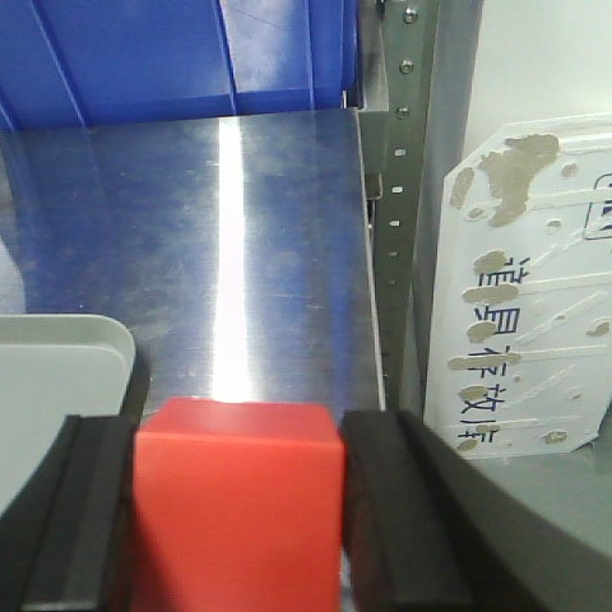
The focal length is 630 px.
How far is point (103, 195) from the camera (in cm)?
46.6
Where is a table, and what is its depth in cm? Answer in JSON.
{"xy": [213, 218], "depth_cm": 42.8}
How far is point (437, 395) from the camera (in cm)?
102.5
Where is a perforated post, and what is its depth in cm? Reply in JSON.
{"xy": [403, 190], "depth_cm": 72.0}
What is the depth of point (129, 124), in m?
0.530
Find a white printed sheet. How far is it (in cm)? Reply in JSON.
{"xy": [543, 282], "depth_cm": 86.0}
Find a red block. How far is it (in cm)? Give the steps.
Location: (237, 510)
Endpoints: (134, 504), (340, 506)
Size in the image = sqrt((340 - 134)^2 + (506 - 504)^2) = 206 px
Real size: about 3.2 cm
Distance from the camera = focal length * real size / size in the image = 630 * 3.2 / 206 = 9.8 cm
